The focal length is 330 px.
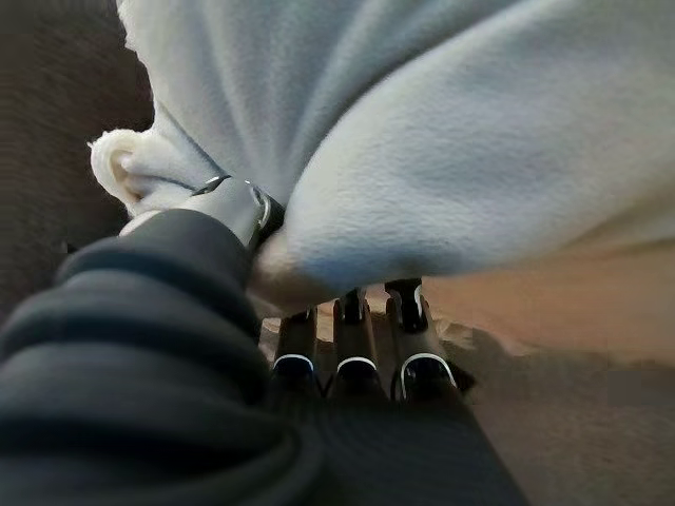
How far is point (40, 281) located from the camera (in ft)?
1.867

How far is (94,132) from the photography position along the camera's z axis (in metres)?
0.470

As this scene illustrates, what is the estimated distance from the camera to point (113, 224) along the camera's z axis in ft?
1.994
